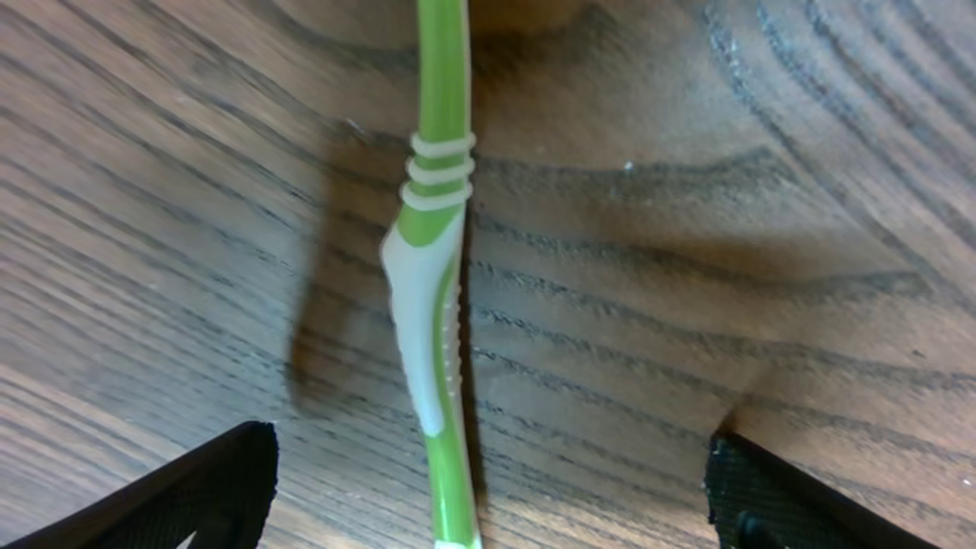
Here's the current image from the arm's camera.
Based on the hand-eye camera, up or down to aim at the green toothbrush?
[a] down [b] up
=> b
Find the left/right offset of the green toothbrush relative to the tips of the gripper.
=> Left by 10 millimeters
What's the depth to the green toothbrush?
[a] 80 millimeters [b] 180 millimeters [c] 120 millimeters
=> a
